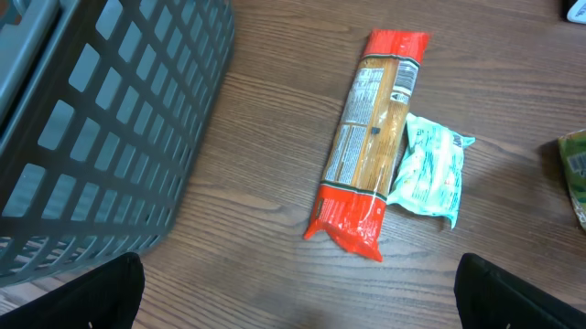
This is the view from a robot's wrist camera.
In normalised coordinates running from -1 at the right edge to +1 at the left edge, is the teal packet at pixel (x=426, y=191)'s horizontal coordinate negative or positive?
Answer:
Negative
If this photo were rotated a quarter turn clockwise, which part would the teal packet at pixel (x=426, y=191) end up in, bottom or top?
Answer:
Bottom
